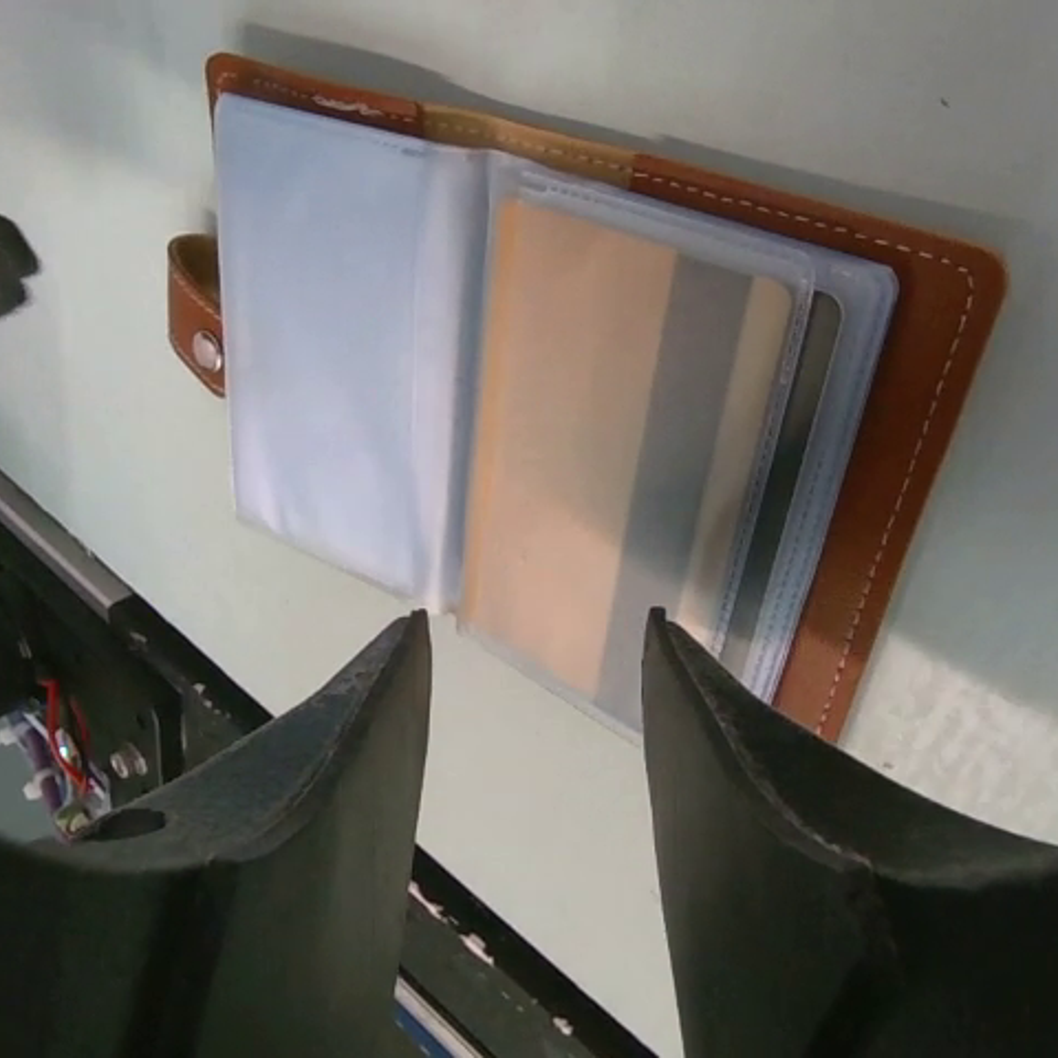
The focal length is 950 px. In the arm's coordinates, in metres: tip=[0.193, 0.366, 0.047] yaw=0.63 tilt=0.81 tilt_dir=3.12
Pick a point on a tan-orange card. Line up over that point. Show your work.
Tan-orange card: at (569, 419)
Where the gripper would land: (621, 581)
Gap right in the image ≈ -0.012 m
Gap up in the image ≈ 0.027 m
Image right, in the arm's axes = (cos(yaw), sin(yaw)) = (cos(0.63), sin(0.63)) = (0.808, 0.589)
Image up, in the arm's axes = (-sin(yaw), cos(yaw)) = (-0.589, 0.808)
Move = gap right × image right + gap up × image up = -0.012 × (0.808, 0.589) + 0.027 × (-0.589, 0.808) = (-0.026, 0.015) m
Target = tip + move = (0.193, 0.366) + (-0.026, 0.015) = (0.167, 0.381) m
Length of the move = √((-0.026)² + 0.015²) = 0.030 m
Already lined up (within 0.02 m)? 0.030 ≥ 0.02, so no
